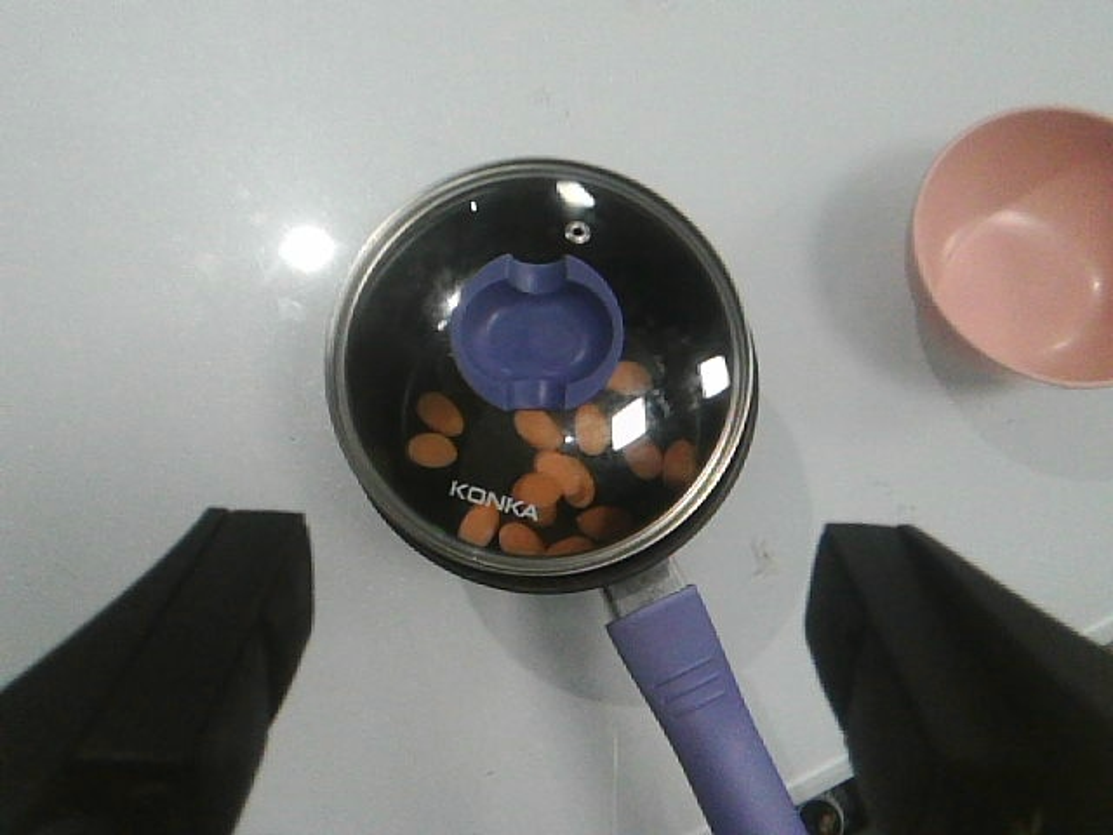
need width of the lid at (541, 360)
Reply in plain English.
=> The real-world width of the lid at (541, 360) is close to 17.2 cm.
